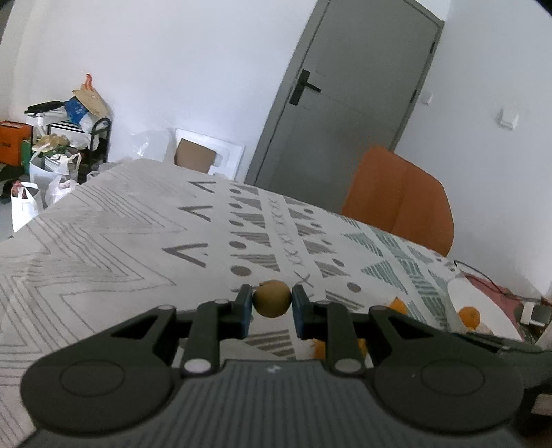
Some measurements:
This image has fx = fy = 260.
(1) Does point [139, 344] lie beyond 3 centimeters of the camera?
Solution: yes
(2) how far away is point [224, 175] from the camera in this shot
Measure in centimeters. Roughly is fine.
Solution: About 160 centimeters.
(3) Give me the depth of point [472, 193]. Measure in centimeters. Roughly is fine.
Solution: 93 centimeters or so.
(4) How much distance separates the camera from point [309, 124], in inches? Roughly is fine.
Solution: Roughly 59 inches.
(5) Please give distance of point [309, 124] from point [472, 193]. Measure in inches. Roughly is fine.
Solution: I get 41 inches.
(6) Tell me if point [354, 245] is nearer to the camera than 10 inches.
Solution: no
